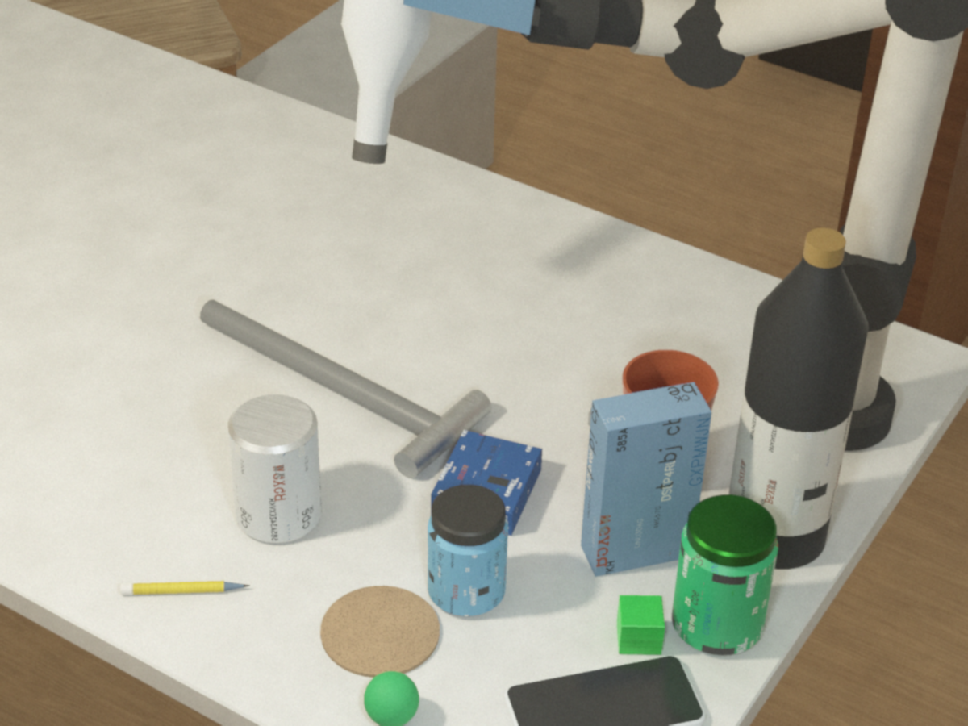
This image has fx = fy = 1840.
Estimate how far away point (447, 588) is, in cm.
147.8
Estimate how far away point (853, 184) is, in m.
2.828
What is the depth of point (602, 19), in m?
1.588
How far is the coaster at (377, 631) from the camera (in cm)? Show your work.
Real span ≈ 9.6 cm
Edge pixels: (320, 631), (439, 631)
Span in pixels = 439 − 320 = 119 px
Depth = focal length × real span / span in pixels = 1840 × 9.6 / 119 = 148.4 cm
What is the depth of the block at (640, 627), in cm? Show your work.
Real span ≈ 4.7 cm
Edge pixels: (640, 595), (640, 654)
Span in pixels = 654 − 595 = 59 px
Depth = focal length × real span / span in pixels = 1840 × 4.7 / 59 = 146.6 cm
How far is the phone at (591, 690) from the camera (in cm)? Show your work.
Real span ≈ 14.8 cm
Edge pixels: (505, 690), (694, 690)
Span in pixels = 694 − 505 = 189 px
Depth = focal length × real span / span in pixels = 1840 × 14.8 / 189 = 144.1 cm
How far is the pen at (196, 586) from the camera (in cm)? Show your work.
Real span ≈ 10.5 cm
Edge pixels: (120, 589), (249, 585)
Span in pixels = √((249 − 120)² + (589 − 585)²) = 129 px
Depth = focal length × real span / span in pixels = 1840 × 10.5 / 129 = 149.8 cm
